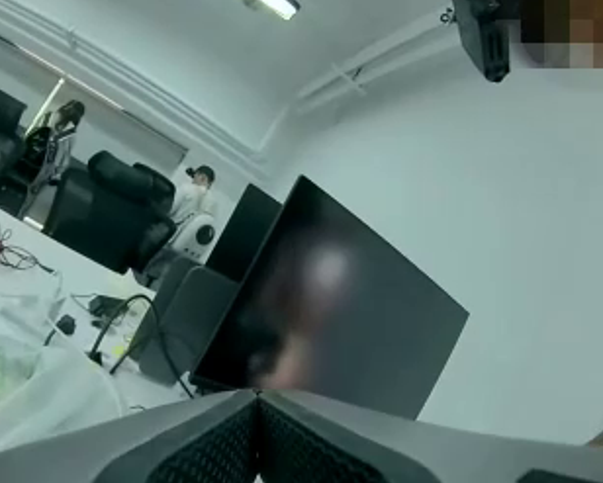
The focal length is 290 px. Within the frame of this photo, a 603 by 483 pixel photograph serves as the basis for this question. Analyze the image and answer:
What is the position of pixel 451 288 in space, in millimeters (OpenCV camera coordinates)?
(593, 181, 1128)

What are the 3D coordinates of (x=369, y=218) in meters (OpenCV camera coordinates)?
(0.385, -0.134, 1.691)

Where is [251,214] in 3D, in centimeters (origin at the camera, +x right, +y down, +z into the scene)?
(-10.9, -6.1, 64.6)

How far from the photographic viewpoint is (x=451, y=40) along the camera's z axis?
156.2 centimetres

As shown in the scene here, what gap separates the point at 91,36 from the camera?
204.7 centimetres

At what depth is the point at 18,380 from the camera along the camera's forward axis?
135 mm

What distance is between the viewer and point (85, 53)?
208.9 cm

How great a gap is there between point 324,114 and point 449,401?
256.3 centimetres

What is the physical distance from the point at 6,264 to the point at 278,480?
2.561 ft

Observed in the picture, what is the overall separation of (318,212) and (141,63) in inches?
115.29

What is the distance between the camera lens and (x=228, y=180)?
304.5 centimetres

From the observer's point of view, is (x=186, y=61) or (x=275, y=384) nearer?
(x=275, y=384)

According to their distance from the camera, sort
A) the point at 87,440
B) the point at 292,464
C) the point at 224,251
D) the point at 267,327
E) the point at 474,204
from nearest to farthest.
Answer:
the point at 87,440 < the point at 292,464 < the point at 267,327 < the point at 224,251 < the point at 474,204

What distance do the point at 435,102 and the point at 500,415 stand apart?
1534 millimetres

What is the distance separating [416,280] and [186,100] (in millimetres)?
2803

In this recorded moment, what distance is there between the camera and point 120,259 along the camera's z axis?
1.37 meters

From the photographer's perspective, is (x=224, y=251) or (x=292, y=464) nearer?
(x=292, y=464)

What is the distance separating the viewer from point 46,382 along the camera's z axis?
0.16 m

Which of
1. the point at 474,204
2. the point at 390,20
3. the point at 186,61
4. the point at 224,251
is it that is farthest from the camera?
the point at 186,61

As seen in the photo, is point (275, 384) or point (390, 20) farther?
point (390, 20)

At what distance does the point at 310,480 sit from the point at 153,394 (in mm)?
508

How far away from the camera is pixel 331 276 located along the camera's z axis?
48.6 cm

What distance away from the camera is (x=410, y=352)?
62.4cm
